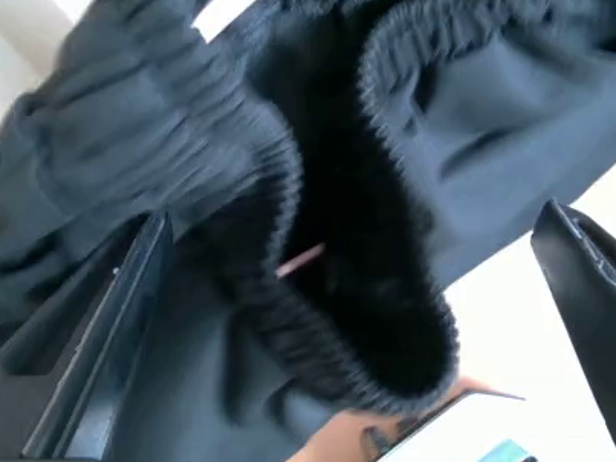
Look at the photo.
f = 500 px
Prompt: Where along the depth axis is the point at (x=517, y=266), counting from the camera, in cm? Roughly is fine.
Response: 129

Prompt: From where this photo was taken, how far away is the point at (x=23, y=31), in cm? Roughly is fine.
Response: 73

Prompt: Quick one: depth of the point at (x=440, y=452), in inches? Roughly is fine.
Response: 36

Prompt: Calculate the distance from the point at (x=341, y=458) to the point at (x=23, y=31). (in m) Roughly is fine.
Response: 1.01

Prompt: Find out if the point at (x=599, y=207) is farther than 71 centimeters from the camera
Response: Yes.

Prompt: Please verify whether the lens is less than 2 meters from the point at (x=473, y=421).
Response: Yes.

